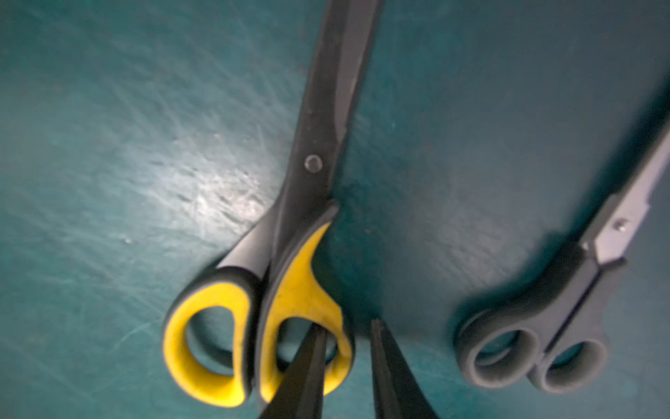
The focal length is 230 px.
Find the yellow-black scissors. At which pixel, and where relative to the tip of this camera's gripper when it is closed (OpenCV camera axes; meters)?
[312, 162], offset (-0.008, -0.063, -0.024)

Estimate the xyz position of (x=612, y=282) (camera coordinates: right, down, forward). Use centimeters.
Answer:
(10.0, 2.5, 8.5)

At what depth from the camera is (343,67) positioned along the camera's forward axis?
64 mm

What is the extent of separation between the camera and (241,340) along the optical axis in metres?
0.082

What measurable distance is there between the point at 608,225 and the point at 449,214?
5.3cm

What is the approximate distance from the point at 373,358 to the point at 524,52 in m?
0.097

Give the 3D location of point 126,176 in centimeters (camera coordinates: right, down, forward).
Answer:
(-6.5, -0.9, 7.2)

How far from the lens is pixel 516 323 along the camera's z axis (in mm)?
89

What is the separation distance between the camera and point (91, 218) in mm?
77

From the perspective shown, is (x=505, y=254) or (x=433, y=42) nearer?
(x=433, y=42)

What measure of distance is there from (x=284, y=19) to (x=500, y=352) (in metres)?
0.140

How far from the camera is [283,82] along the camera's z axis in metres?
0.066

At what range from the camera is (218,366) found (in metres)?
0.100

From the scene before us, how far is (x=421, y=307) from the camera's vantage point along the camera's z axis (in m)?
0.094

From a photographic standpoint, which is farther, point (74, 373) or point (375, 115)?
point (74, 373)

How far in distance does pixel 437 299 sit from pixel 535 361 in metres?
0.048

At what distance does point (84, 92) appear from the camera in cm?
6.5
